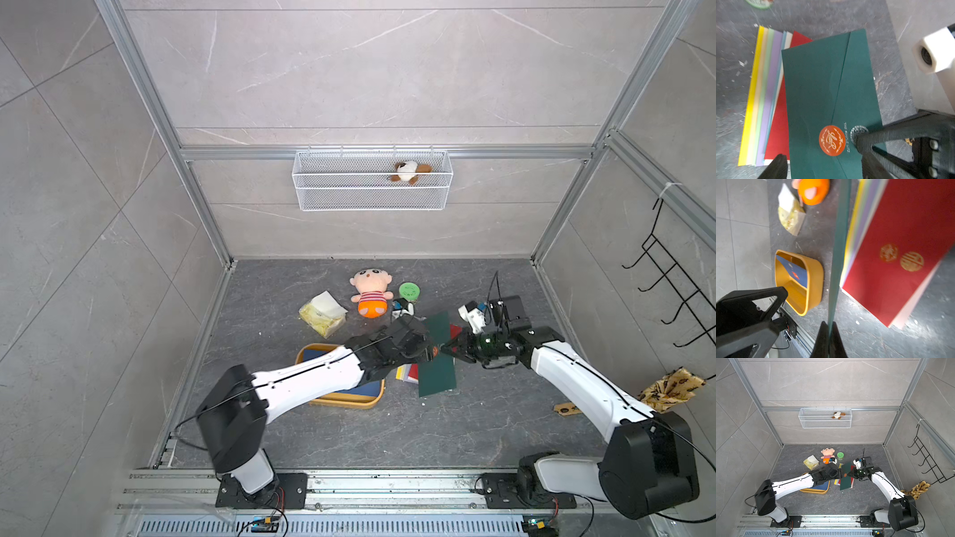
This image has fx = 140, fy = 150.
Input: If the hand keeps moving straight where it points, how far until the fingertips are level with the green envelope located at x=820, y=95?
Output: 6.4 cm.
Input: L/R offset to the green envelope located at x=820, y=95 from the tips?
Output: 0.5 cm left.
